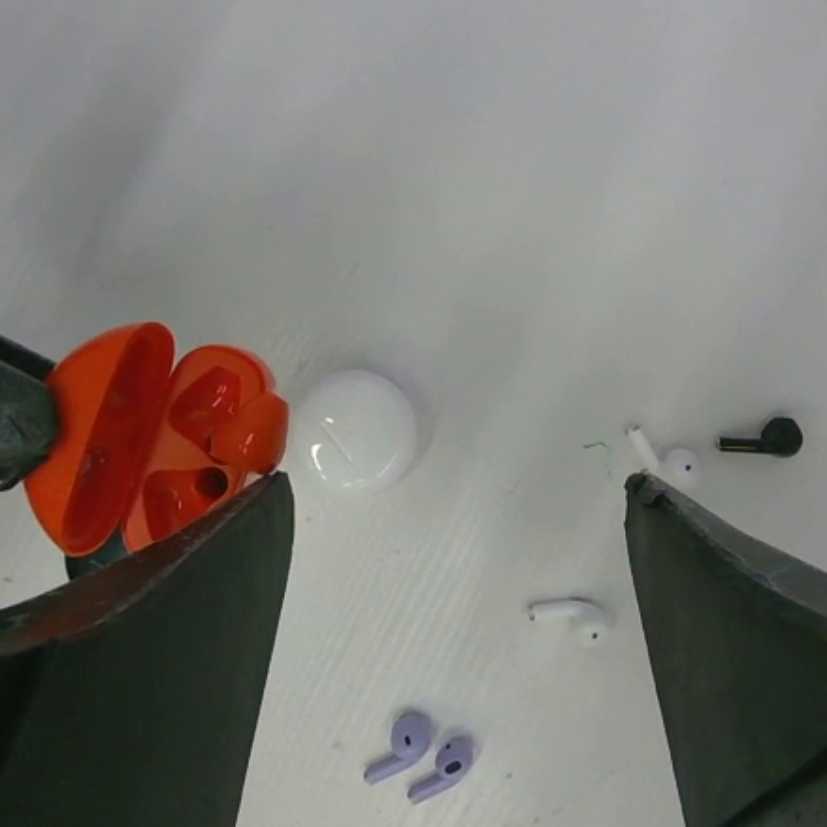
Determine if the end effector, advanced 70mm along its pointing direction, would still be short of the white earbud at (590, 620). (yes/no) No.
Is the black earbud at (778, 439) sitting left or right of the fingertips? right
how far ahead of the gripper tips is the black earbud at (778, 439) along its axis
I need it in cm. 9.1
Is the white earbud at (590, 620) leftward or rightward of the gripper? right
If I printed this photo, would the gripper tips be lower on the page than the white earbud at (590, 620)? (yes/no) No.
